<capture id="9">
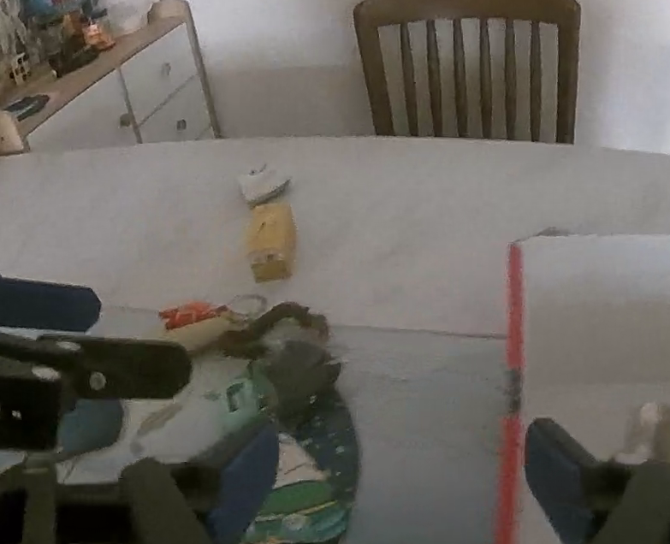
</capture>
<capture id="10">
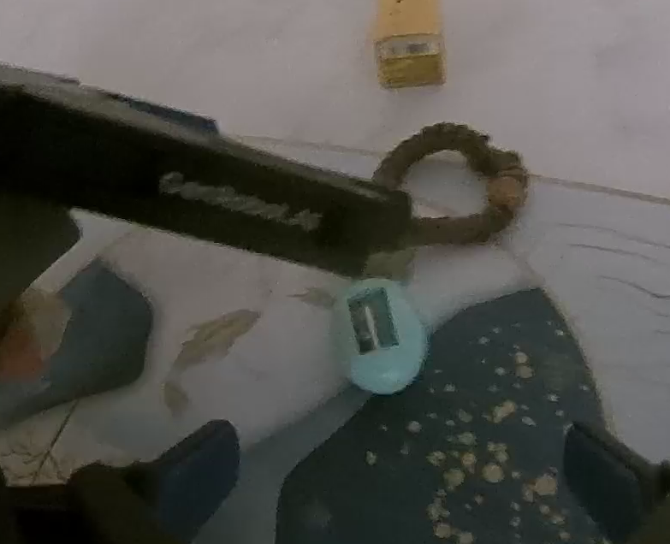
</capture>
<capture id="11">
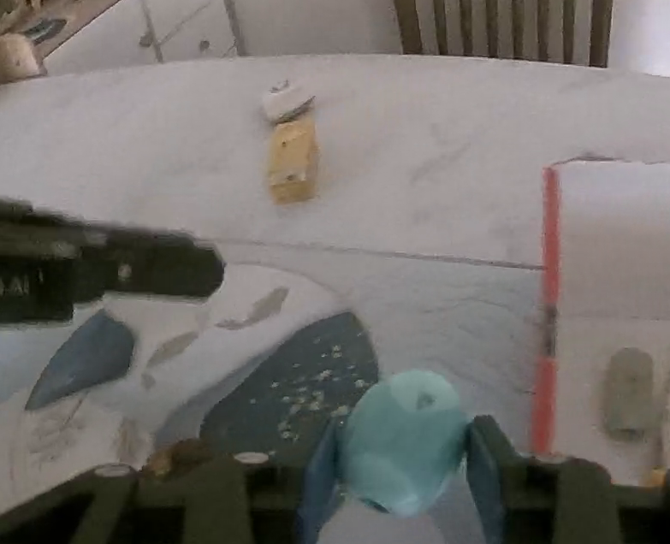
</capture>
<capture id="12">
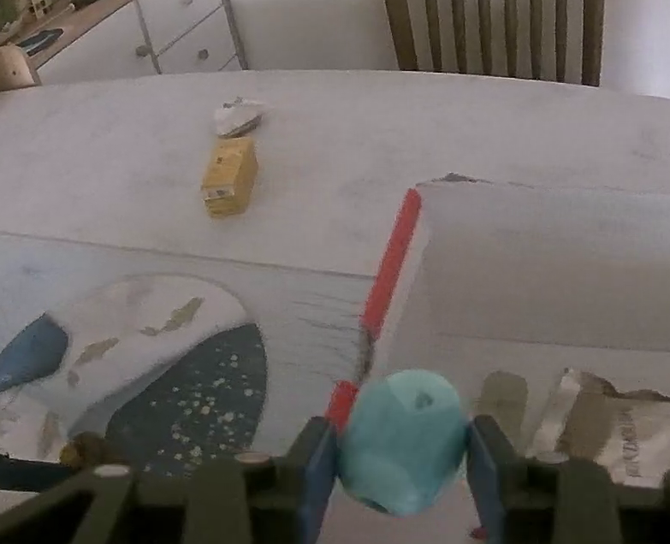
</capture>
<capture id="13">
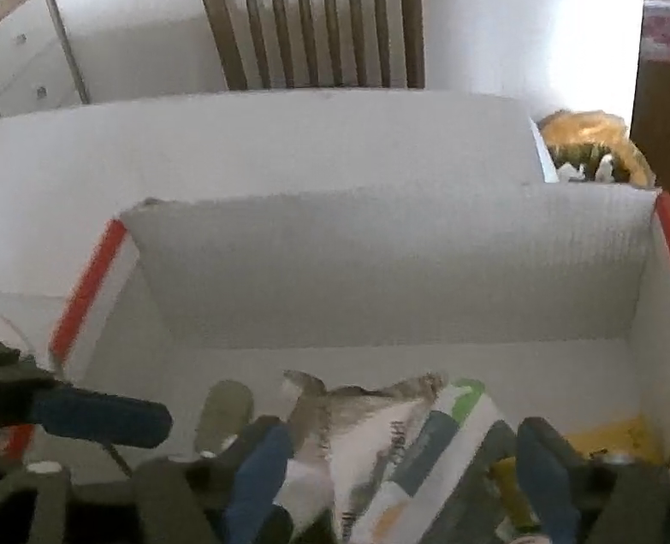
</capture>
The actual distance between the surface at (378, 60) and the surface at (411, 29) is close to 12 cm.
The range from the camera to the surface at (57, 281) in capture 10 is 28 cm.
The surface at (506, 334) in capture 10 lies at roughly 21 cm from the camera.
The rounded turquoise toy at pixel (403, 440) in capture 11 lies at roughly 12 cm from the camera.
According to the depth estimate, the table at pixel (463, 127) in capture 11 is 53 cm from the camera.
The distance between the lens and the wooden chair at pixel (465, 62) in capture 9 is 126 cm.
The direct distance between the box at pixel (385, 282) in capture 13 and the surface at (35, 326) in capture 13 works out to 28 cm.
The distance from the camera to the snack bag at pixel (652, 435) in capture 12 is 26 cm.
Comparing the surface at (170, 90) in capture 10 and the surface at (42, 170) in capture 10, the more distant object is the surface at (170, 90) in capture 10.
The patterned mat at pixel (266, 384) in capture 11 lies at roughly 37 cm from the camera.
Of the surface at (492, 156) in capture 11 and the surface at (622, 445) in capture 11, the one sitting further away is the surface at (492, 156) in capture 11.
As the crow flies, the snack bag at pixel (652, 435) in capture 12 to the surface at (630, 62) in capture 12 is 114 cm.
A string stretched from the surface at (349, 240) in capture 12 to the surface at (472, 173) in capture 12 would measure 12 cm.
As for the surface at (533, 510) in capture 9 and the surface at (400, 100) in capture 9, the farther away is the surface at (400, 100) in capture 9.
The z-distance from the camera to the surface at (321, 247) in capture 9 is 55 cm.
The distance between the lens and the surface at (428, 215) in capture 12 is 32 cm.
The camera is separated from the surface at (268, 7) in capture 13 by 124 cm.
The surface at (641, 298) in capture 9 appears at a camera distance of 33 cm.
